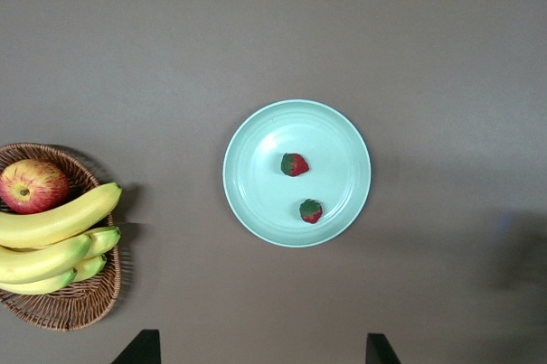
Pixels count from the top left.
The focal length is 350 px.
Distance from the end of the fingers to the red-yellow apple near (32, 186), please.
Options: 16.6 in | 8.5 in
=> 16.6 in
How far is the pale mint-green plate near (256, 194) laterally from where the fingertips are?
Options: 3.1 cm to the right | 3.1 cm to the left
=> 3.1 cm to the left
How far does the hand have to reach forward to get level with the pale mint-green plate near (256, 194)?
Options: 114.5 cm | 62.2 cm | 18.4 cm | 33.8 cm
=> 33.8 cm
